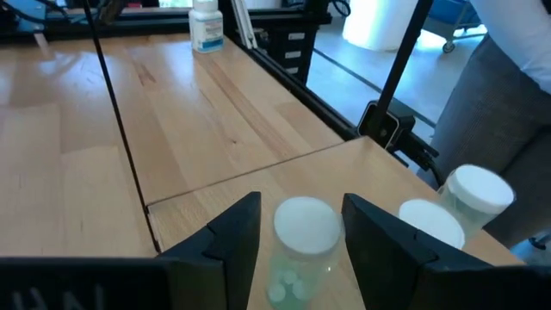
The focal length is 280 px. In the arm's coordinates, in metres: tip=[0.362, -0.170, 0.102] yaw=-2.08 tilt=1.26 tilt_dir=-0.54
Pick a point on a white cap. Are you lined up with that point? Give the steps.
White cap: pixel (475, 184)
Where the gripper would land if lowered vertically: (303, 208)
Gap right in the picture: about 0.088 m
Gap up in the picture: about 0.024 m
Picture right, in the arm's axes = (cos(yaw), sin(yaw)) = (cos(-2.08), sin(-2.08)) = (-0.487, -0.873)
Picture up, in the arm's axes = (-sin(yaw), cos(yaw)) = (0.873, -0.487)
Move = gap right * picture right + gap up * picture up = 0.088 * (-0.487, -0.873) + 0.024 * (0.873, -0.487) = (-0.022, -0.089) m
Goal = tip + move = (0.362, -0.170) + (-0.022, -0.089) = (0.340, -0.259) m
Length of the move = sqrt((-0.022)^2 + (-0.089)^2) = 0.092 m
Lined up (within 0.02 m)? 0.092 >= 0.02, so no
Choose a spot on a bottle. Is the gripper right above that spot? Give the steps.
Bottle: pixel (205, 15)
Where the gripper would land if lowered vertically: (303, 208)
Gap right in the picture: about -0.126 m
Gap up in the picture: about 0.411 m
Picture right, in the arm's axes = (cos(yaw), sin(yaw)) = (cos(-2.08), sin(-2.08)) = (-0.487, -0.873)
Picture up, in the arm's axes = (-sin(yaw), cos(yaw)) = (0.873, -0.487)
Move = gap right * picture right + gap up * picture up = -0.126 * (-0.487, -0.873) + 0.411 * (0.873, -0.487) = (0.420, -0.090) m
Goal = tip + move = (0.362, -0.170) + (0.420, -0.090) = (0.782, -0.260) m
Length of the move = sqrt(0.420^2 + (-0.090)^2) = 0.430 m
Lined up (within 0.02 m)? 0.430 >= 0.02, so no
